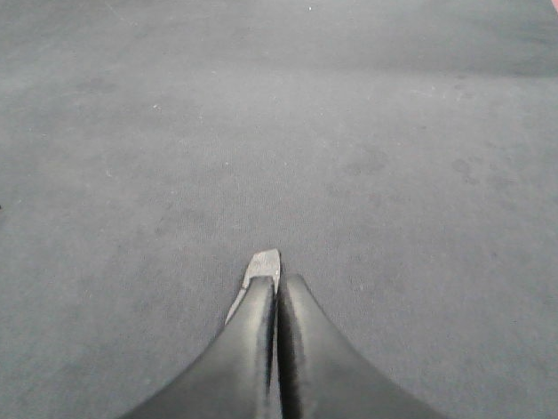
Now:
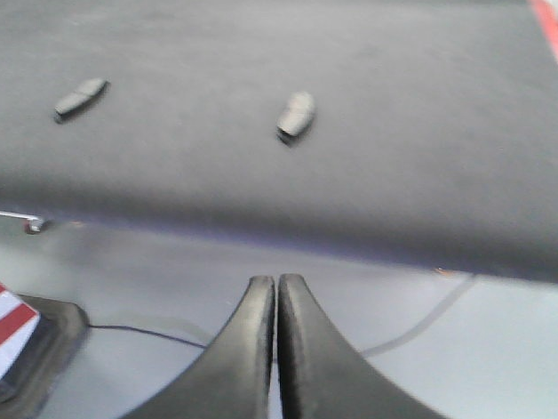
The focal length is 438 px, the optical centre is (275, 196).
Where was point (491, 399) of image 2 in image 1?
out of view
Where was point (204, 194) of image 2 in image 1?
out of view
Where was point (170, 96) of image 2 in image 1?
[77, 238]
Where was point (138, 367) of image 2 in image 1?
out of view
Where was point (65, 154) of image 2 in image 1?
out of view
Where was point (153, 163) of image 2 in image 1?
[17, 391]
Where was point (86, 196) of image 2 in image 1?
out of view
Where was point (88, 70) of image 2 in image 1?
out of view
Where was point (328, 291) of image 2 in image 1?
hidden
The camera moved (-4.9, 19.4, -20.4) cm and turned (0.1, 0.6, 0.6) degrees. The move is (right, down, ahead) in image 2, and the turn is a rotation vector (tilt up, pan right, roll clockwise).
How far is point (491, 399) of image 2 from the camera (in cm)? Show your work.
Match in image 1: out of view, so can't triangulate
Depth ≈ 112.1 cm
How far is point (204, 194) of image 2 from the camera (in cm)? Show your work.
Match in image 1: out of view, so can't triangulate
Depth ≈ 49.9 cm
